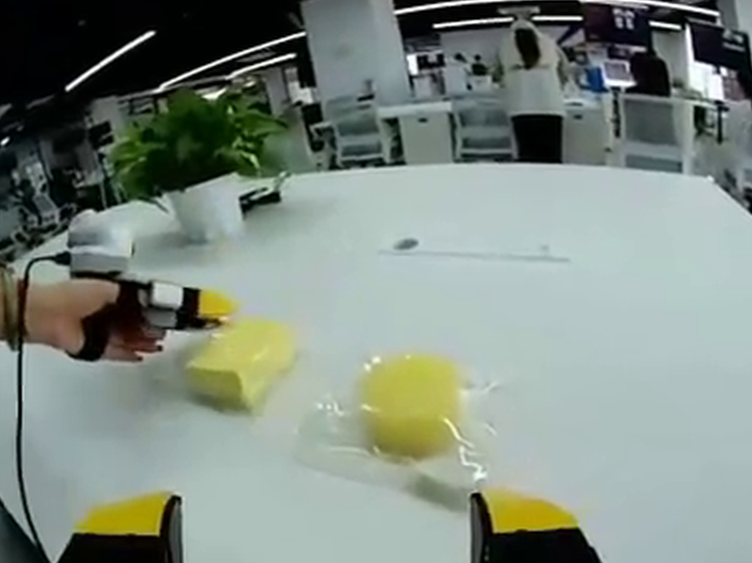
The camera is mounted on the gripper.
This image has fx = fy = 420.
After turning the image 90 degrees counterclockwise, is the yellow rectangular silicone block at [244, 362] above or below the round yellow block at [413, 404]?
Answer: below
Excluding the object nearer the right edge of the view, which one remains, the round yellow block at [413, 404] or the potted plant?
Answer: the potted plant
Pushing the yellow rectangular silicone block at [244, 362] rightward: does that bring it nearer the image centre?
Answer: yes
